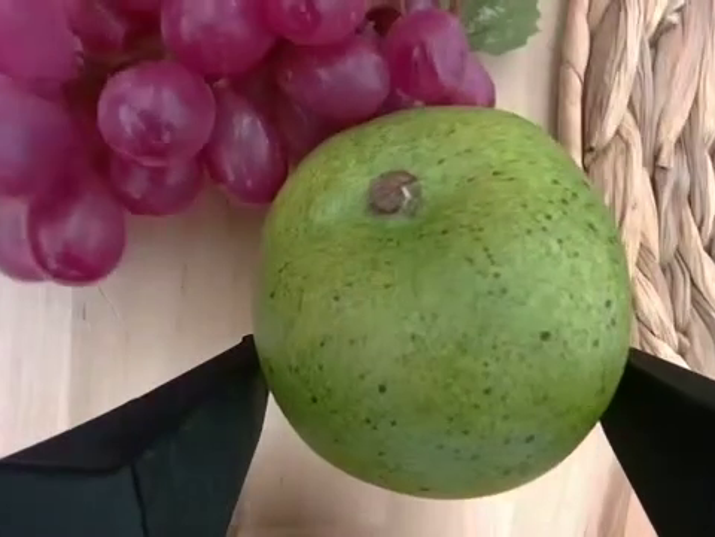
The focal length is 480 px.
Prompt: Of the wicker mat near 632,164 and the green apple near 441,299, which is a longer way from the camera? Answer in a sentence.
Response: The wicker mat is the more distant one.

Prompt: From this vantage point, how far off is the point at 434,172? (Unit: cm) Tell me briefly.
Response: Roughly 7.5cm from the viewpoint.

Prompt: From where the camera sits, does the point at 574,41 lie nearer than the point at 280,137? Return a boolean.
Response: False

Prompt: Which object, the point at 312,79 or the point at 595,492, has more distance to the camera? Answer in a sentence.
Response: The point at 595,492 is the farther one.

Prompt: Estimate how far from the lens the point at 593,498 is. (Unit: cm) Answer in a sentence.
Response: I'd say 16.6cm.

